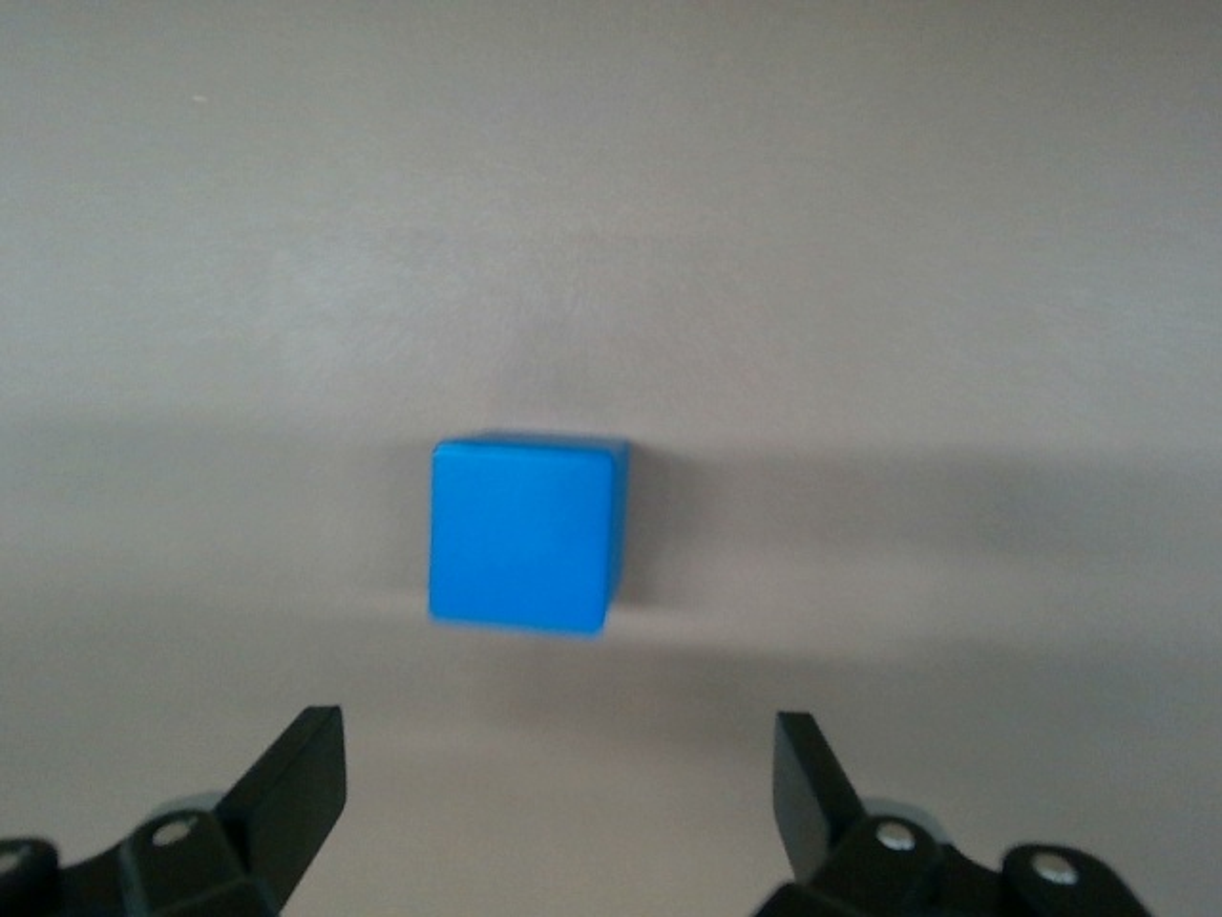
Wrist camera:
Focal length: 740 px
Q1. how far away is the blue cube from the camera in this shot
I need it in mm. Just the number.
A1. 196

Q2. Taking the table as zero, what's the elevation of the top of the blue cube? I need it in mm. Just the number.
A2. 49

